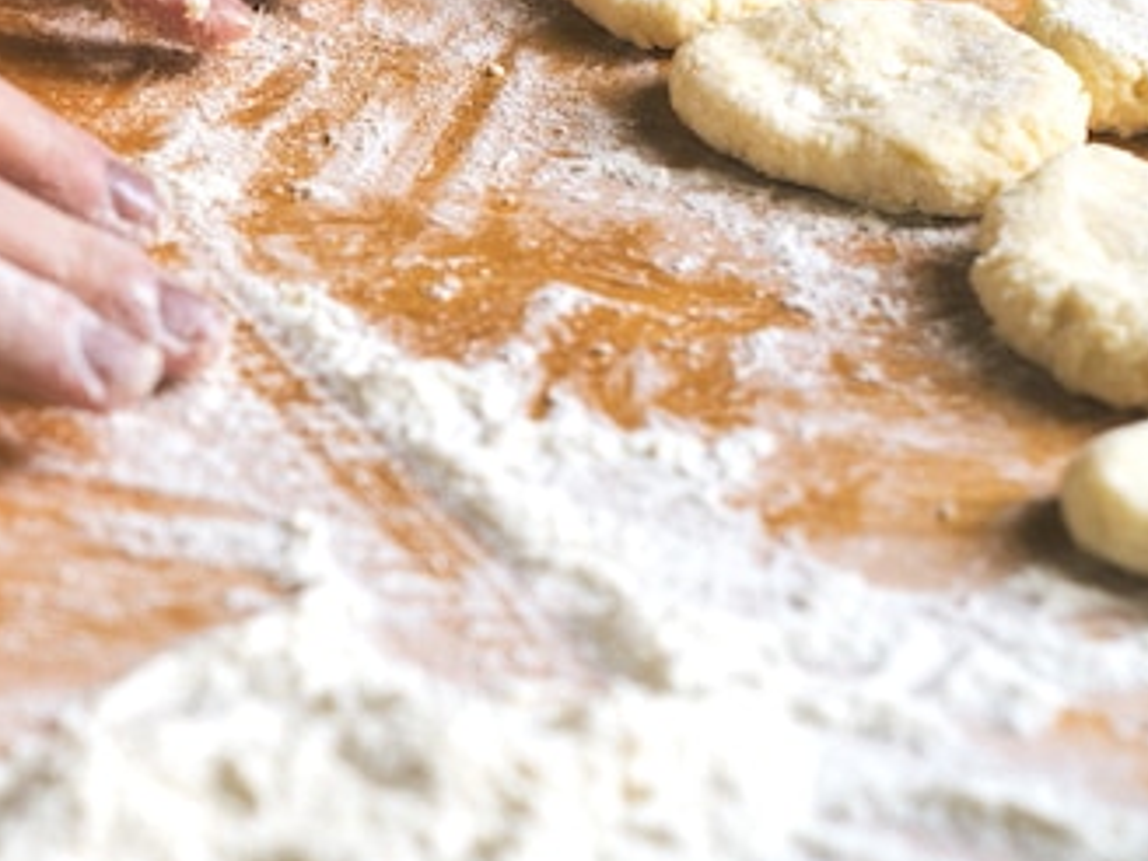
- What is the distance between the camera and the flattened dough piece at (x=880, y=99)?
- approximately 63.1cm
